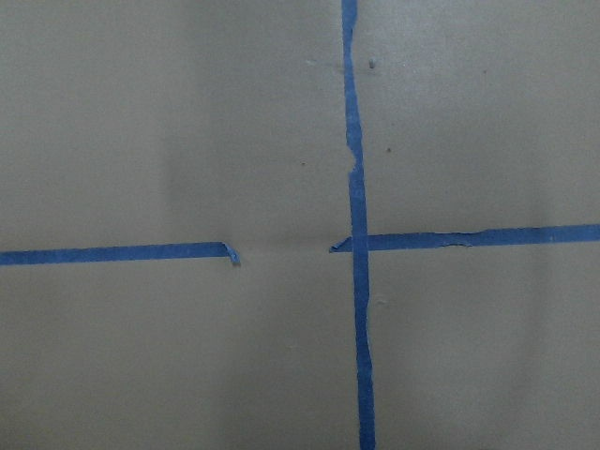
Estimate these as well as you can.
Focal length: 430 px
The spot at pixel x=263, y=75 has a depth from the camera of 28.7 cm.
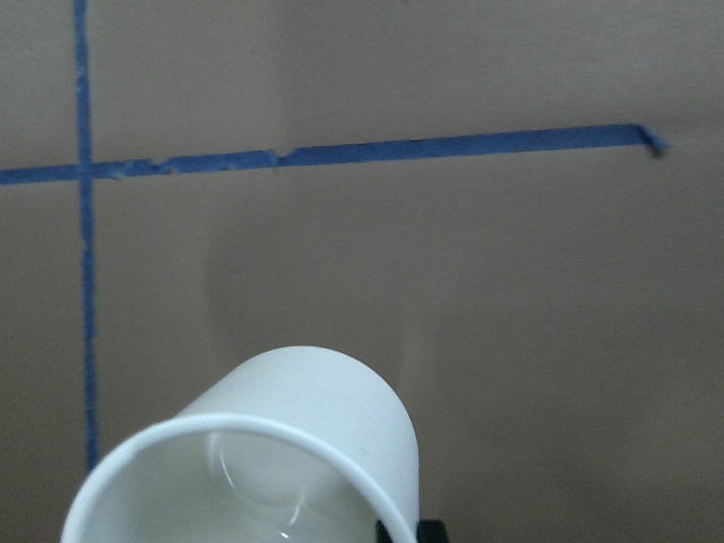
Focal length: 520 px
The spot at pixel x=265, y=200 has a depth from the camera of 29.0 cm.
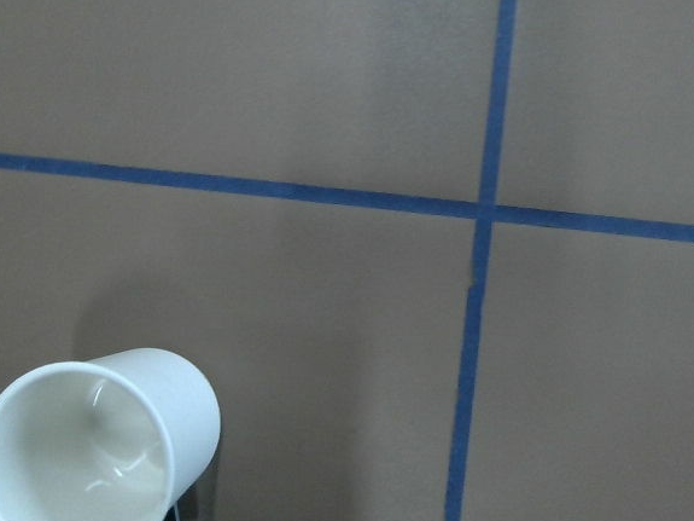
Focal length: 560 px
The spot at pixel x=496, y=64 has a depth from the camera of 33.0 cm.
